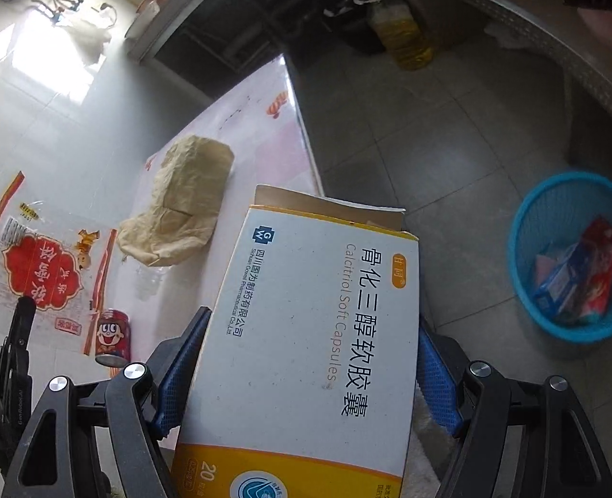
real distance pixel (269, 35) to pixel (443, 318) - 1.445m.
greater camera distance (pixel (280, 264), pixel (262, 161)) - Pixel (262, 161).
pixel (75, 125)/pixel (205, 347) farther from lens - Pixel (75, 125).
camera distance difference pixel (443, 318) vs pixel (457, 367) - 0.465m.
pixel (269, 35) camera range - 1.173m.
